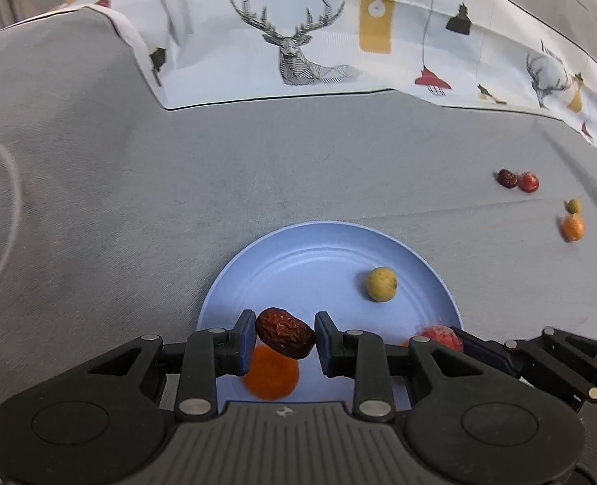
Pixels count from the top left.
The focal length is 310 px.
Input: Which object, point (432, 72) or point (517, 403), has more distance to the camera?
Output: Looks like point (432, 72).
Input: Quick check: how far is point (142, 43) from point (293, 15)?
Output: The distance is about 9.8 inches.
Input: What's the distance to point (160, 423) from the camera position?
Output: The depth is 2.0 inches.
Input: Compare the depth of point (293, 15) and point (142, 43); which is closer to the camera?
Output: Going with point (142, 43).
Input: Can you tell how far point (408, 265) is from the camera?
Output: Its depth is about 9.5 inches.
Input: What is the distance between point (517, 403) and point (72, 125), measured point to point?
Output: About 11.3 inches, straight-line.
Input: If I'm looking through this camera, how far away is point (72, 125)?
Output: Depth: 6.9 inches.
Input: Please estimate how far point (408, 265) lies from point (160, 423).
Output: 8.8 inches
